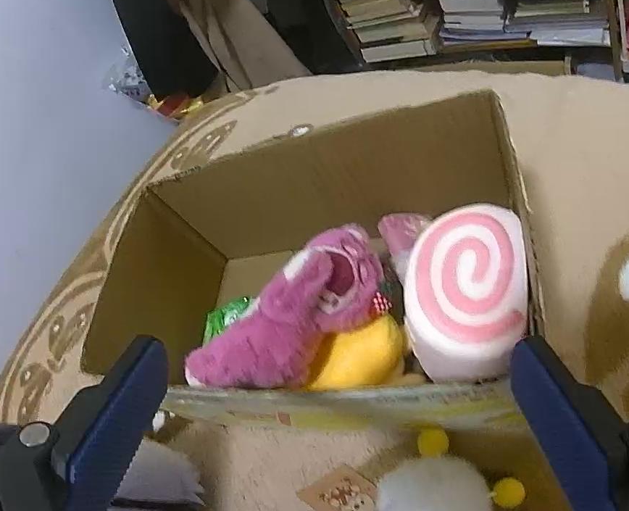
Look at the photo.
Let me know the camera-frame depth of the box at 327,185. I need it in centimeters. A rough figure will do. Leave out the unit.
28
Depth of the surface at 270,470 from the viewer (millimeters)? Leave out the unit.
267
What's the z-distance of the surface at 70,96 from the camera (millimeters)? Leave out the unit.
1101
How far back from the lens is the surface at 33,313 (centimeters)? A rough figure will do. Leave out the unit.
117
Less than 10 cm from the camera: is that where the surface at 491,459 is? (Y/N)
N
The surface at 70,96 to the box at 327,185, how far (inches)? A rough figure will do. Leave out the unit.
46
